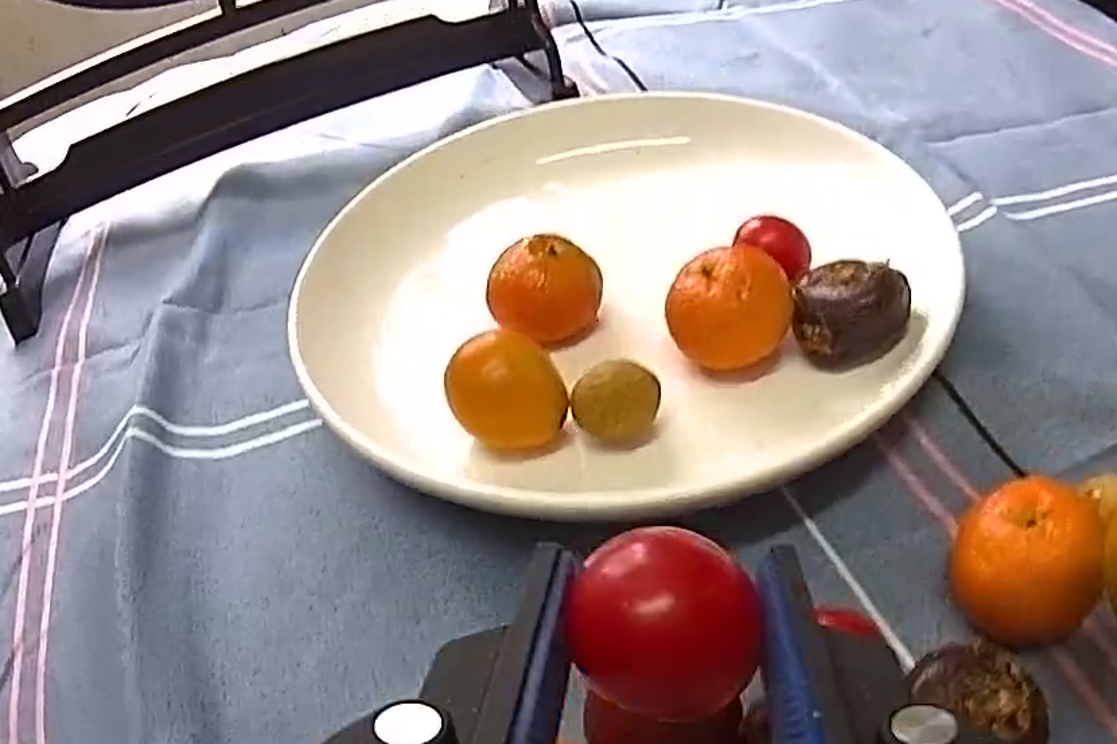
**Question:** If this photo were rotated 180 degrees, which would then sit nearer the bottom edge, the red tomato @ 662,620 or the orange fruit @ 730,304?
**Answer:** the orange fruit

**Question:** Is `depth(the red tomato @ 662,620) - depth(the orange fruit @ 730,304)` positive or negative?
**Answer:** negative

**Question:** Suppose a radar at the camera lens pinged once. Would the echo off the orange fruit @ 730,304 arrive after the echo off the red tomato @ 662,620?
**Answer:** yes

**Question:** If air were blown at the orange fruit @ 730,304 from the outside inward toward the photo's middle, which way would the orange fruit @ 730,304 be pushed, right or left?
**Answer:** left

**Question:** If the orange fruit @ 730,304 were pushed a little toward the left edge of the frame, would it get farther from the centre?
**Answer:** no

